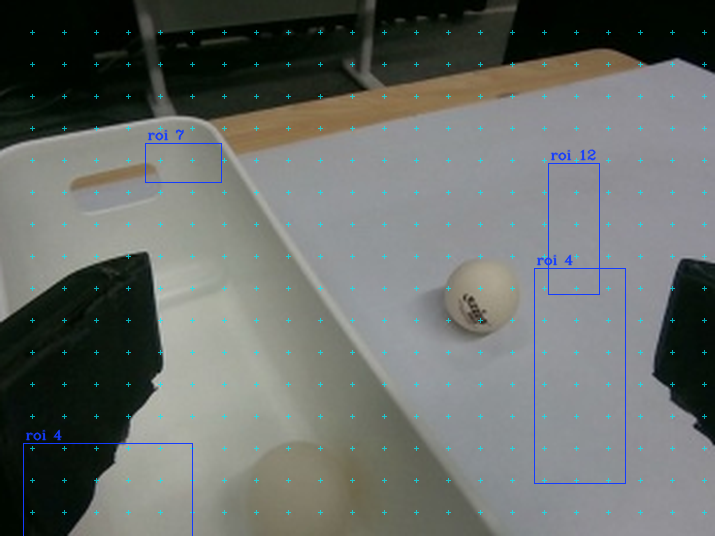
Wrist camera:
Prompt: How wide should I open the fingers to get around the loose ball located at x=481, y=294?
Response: Roughly 39mm.

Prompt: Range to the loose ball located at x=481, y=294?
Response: Roughly 261mm.

